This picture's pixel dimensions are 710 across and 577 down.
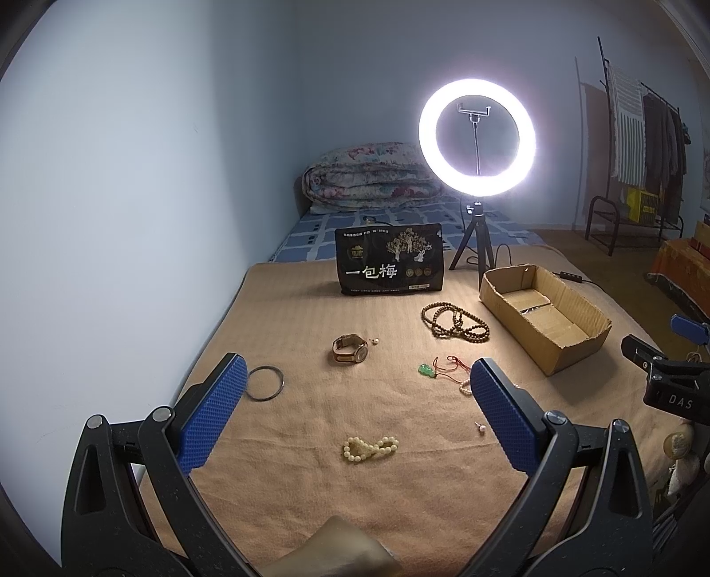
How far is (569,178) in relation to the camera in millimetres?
1637

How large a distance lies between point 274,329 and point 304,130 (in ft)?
4.448

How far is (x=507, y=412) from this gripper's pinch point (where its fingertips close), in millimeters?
77

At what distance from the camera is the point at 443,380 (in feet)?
1.259

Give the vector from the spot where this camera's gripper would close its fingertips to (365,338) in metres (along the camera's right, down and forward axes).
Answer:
(0.018, 0.071, 0.360)

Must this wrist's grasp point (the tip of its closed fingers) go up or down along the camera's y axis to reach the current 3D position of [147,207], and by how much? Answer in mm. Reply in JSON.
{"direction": "up", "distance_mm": 157}

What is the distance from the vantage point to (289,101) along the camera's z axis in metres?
1.126

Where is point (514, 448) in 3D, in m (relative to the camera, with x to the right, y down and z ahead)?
(0.052, 0.055, 0.066)

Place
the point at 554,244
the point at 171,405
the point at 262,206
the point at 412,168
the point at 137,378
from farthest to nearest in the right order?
the point at 554,244 > the point at 412,168 > the point at 262,206 > the point at 171,405 > the point at 137,378

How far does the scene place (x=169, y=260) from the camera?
1.366 ft

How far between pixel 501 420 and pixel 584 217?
267.3 cm

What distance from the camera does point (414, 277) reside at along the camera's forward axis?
60.0cm

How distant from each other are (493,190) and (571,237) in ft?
6.148

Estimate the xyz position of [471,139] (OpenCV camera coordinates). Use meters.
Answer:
(0.246, -0.302, 0.494)

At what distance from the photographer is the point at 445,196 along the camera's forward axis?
1.527 metres

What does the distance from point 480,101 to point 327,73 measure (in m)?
1.292

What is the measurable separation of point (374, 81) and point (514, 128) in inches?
49.36

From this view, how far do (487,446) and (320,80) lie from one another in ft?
5.895

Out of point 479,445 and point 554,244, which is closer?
point 479,445

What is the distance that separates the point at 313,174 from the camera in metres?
1.236

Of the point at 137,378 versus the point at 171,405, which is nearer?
the point at 137,378

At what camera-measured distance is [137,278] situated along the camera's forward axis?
1.090 ft

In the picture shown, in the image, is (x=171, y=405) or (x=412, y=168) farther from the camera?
(x=412, y=168)

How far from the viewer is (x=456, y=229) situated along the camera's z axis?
1015 millimetres

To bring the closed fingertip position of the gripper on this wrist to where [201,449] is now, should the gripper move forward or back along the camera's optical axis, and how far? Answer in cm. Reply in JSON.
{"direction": "back", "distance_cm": 6.4}

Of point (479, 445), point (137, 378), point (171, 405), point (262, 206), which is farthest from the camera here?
point (262, 206)

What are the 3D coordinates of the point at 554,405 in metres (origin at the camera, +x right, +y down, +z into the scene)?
(0.293, 0.185, 0.294)
